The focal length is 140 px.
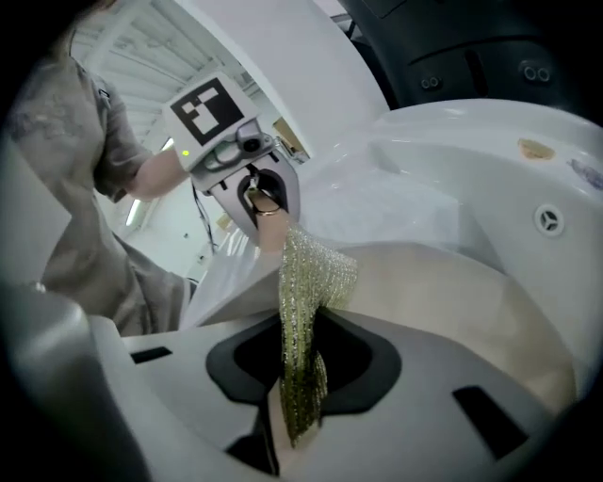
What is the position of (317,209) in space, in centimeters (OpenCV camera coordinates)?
(2.0, -4.9, 23.1)

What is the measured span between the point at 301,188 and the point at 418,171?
0.687ft

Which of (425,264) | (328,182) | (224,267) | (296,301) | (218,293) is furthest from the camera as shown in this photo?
(328,182)

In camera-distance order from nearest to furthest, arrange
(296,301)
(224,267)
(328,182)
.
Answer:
(296,301) < (224,267) < (328,182)

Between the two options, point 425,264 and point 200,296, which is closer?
point 425,264

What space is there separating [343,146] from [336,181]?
90 millimetres

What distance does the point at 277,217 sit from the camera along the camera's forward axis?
155mm

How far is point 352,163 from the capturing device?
0.26 m

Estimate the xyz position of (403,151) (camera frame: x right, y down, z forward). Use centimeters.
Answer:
(15.0, -13.4, 17.0)

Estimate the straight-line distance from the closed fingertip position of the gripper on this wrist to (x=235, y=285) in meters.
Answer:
0.08

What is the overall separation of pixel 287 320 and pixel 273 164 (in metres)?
0.16

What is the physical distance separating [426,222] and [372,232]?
0.201ft

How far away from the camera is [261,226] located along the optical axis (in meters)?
0.16

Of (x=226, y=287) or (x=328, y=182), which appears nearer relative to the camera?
(x=226, y=287)

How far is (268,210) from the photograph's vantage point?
0.516 ft

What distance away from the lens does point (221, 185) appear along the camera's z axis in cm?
14.5

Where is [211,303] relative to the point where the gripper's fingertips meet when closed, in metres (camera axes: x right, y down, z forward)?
(-0.099, 0.021, 0.032)

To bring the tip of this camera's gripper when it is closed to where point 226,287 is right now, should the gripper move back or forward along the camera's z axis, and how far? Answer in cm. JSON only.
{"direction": "forward", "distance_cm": 4.5}

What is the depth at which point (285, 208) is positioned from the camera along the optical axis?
0.579ft

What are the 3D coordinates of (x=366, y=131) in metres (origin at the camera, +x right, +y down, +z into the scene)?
(0.139, -0.246, 0.265)

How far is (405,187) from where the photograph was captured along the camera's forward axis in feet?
0.56

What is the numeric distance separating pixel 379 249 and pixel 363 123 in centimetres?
34.6

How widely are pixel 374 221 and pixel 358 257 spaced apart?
0.05 meters

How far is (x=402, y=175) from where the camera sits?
195 millimetres

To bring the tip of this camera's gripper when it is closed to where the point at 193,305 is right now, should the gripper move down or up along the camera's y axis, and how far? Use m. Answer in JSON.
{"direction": "down", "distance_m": 0.030}

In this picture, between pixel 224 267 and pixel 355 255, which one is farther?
pixel 224 267

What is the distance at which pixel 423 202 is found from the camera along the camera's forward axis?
0.451 feet
